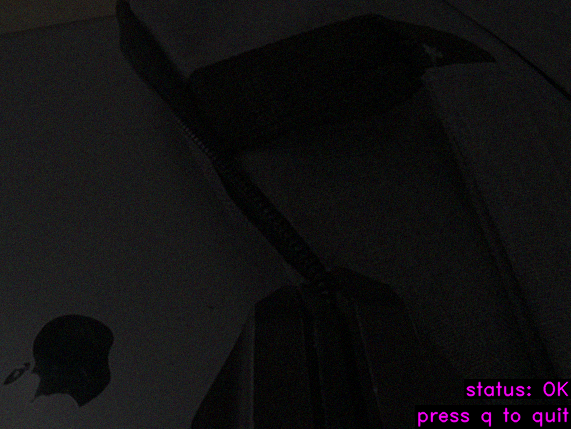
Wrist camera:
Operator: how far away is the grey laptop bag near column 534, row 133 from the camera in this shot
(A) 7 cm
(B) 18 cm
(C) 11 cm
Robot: C
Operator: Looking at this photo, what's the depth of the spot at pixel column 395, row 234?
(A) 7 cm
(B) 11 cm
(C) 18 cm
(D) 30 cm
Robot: B
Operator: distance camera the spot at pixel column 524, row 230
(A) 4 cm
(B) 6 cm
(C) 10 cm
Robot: C
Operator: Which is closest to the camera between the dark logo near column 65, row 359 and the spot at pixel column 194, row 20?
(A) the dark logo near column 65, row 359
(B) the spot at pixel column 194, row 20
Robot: A
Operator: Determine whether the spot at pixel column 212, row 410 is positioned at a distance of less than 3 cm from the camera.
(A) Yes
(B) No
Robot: B
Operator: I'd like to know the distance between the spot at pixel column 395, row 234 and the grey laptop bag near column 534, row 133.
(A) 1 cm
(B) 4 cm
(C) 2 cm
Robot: B
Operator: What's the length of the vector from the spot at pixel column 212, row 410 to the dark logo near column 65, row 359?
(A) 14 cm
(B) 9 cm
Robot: B
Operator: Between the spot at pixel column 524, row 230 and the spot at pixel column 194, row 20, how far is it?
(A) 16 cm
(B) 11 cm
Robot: B
